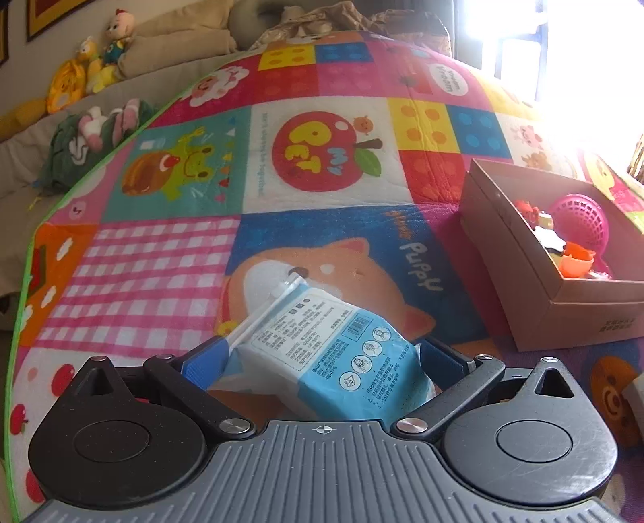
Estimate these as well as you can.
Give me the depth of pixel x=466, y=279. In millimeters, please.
Approximately 238 millimeters.
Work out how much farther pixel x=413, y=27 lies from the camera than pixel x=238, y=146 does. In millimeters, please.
Approximately 200 millimeters.
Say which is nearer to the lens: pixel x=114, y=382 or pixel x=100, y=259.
Pixel x=114, y=382.
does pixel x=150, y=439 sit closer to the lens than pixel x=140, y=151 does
Yes.
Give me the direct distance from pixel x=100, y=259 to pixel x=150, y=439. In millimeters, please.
Approximately 310 millimeters.
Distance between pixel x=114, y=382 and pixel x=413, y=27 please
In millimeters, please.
Approximately 875 millimeters.
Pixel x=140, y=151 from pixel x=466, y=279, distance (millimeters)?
Approximately 460 millimeters.
